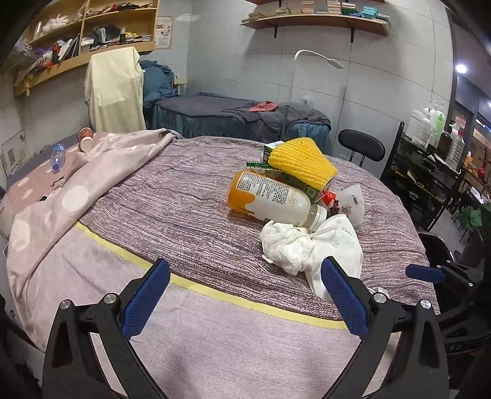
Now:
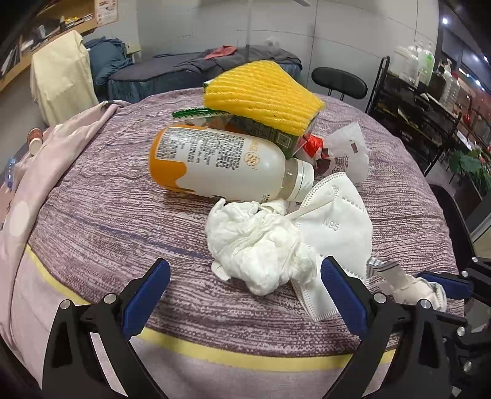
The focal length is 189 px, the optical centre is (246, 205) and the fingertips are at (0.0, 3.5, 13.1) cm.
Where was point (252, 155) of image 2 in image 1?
[293, 197]
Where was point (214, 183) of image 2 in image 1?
[268, 210]
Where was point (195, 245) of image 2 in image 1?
[250, 246]
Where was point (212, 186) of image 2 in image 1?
[267, 212]
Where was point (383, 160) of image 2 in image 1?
[378, 211]
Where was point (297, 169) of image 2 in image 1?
[317, 211]
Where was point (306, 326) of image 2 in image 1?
[314, 297]
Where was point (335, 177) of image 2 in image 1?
[338, 216]
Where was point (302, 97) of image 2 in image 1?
[325, 167]
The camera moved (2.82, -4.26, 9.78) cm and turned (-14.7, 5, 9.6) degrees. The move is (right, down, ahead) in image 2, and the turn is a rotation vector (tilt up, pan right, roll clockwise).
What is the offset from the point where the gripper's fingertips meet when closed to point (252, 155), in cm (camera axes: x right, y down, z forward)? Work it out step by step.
In image 1: (293, 197)
Lens distortion: too large to triangulate
Depth by eye: about 13.8 cm
Right of the camera: about 0.4 cm
Down from the camera: about -3.8 cm
Offset = (right, down, depth) - fingertips = (0.4, -3.8, 13.8) - (0.0, 3.5, 13.1) = (0.4, -7.3, 0.7) cm
Would closing now pinch that exact spot? no
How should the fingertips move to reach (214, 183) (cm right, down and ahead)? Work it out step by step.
In image 1: (268, 210)
Lens distortion: small
Corrected for the turn = (268, 210) rotated by (14.7, -5, -9.6) degrees = (248, 159)
Parallax in x = 248 - 214 = 34 px
Pixels from centre = 248 - 246 = 2 px
Depth = (focal length * move right - pixels from centre * move ahead) / parallax = (189 * 2.82 - 2 * 9.78) / 34 = (532.98 - 19.56) / 34 = 513.42 / 34 = 15.1 cm
Right of the camera = (x - centre x) * depth / focal length = (214 - 246) * 15.1 / 189 = -2.6 cm
Down from the camera = (y - centre y) * depth / focal length = (183 - 205) * 15.1 / 189 = -1.8 cm
Offset = (right, down, depth) - fingertips = (-2.6, -1.8, 15.1) - (0.0, 3.5, 13.1) = (-2.6, -5.3, 2.0) cm
Would closing now pinch that exact spot? no
